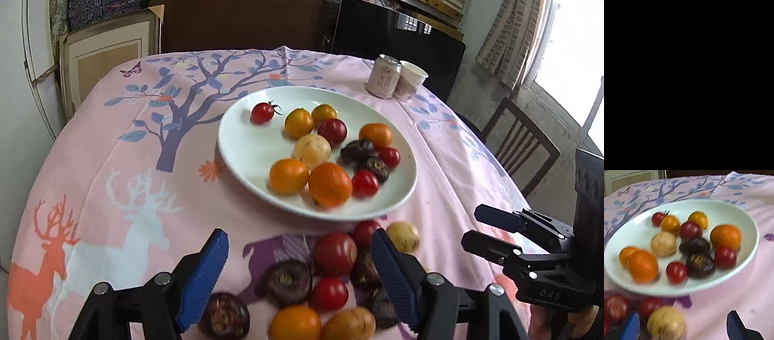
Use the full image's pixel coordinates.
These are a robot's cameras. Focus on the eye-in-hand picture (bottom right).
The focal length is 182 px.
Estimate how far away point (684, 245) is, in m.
0.26
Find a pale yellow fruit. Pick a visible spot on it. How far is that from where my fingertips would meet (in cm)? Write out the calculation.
Where the fingertips would meet: at (685, 318), depth ≈ 12.9 cm
Pale yellow fruit: at (666, 323), depth ≈ 17.6 cm
Forward = object depth - fingertip depth = 17.6 - 12.9 = 4.7 cm
Right of the fingertips ≈ -1.8 cm
Down from the fingertips ≈ 1.9 cm
Distance = sqrt(forward^2 + right^2 + down^2) = sqrt(4.7^2 + (-1.8)^2 + 1.9^2) = 5.4 cm
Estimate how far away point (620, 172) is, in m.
1.22
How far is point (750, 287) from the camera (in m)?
0.23
